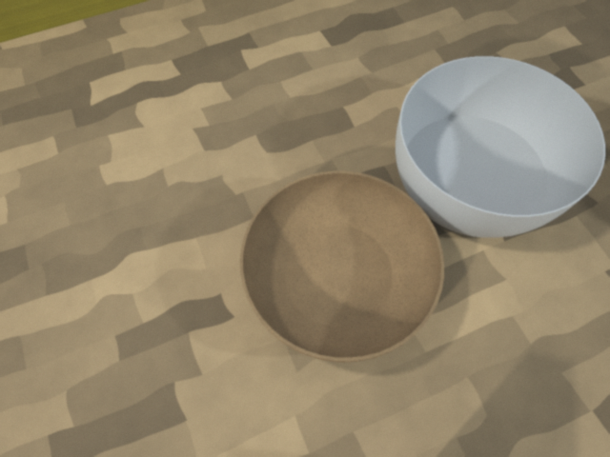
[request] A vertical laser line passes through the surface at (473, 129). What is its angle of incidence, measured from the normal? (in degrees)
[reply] 0°.
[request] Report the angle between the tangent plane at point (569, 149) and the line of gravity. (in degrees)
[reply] 12°.
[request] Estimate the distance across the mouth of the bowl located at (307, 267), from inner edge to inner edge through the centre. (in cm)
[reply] 17 cm.
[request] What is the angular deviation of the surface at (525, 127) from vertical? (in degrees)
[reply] 24°.
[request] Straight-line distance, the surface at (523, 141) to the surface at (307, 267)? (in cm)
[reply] 29 cm.
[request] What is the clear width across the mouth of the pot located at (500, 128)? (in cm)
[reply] 18 cm.
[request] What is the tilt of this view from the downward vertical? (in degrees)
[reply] 26°.
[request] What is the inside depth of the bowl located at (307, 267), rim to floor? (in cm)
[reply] 4 cm.
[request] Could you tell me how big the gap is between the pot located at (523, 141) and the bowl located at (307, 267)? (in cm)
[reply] 1 cm.
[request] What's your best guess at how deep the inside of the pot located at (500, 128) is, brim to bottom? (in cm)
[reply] 7 cm.
